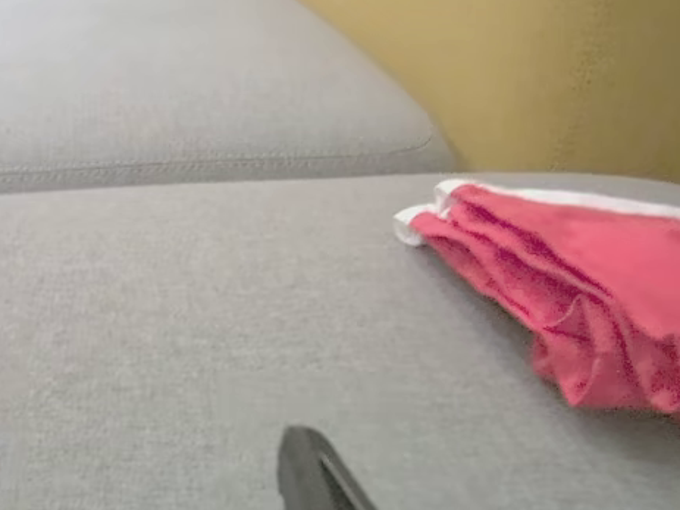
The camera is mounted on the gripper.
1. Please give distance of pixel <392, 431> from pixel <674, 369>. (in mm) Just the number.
73
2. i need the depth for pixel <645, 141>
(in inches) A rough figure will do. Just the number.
24
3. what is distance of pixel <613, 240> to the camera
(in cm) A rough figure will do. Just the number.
27
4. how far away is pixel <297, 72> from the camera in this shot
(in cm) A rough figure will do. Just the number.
72
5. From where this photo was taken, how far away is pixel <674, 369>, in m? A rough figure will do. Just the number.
0.22
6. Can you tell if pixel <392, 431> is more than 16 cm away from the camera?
Yes.
